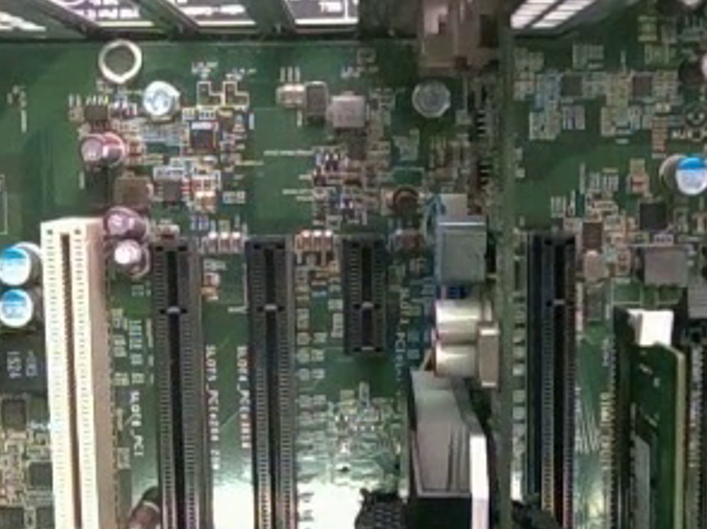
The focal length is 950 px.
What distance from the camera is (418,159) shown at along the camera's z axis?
206 millimetres

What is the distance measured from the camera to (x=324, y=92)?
0.673ft

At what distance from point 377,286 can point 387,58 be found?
0.163 feet

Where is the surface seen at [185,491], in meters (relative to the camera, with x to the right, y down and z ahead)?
(-0.037, 0.051, 0.214)

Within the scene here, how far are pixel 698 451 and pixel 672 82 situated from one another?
8.4cm

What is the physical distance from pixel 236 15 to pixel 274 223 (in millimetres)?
47

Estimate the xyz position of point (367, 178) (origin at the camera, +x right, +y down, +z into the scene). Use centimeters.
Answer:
(0.3, -1.9, 20.7)

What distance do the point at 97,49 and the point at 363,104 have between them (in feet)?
0.191

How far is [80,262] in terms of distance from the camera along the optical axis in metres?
0.198

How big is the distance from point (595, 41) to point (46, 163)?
12.2 centimetres

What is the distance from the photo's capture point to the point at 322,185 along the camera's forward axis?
0.207 meters

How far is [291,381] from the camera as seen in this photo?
0.695 feet

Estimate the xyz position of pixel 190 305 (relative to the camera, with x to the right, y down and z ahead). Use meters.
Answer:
(-0.035, 0.009, 0.210)

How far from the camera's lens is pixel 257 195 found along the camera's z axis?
20.8 centimetres

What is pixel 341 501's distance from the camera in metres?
0.215

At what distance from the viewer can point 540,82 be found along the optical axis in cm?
20.4

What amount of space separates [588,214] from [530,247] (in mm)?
15

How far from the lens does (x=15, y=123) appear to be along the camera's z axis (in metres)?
0.206
